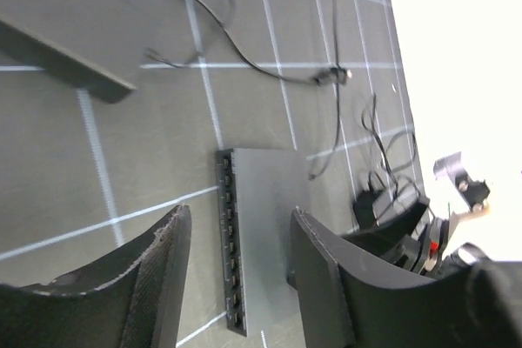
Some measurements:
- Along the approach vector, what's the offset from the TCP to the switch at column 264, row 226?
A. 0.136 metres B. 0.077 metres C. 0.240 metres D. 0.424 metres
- B. 0.077 metres
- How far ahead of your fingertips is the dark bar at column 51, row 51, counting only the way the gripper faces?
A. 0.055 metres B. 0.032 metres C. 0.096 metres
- C. 0.096 metres
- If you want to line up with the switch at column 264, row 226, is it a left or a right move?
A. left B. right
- B. right
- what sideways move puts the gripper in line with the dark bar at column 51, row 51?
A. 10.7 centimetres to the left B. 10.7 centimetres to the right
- A. 10.7 centimetres to the left
